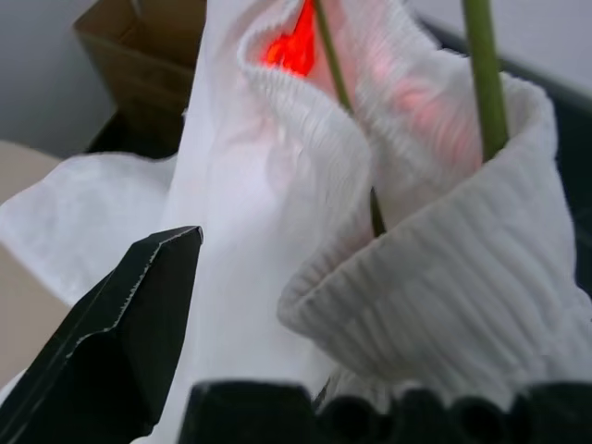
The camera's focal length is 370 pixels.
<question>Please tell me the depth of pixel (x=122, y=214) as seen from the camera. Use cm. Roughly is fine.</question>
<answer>30 cm</answer>
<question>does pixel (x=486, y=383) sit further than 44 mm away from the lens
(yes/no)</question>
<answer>yes</answer>
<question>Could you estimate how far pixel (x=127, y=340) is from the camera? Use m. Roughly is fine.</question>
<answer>0.06 m</answer>
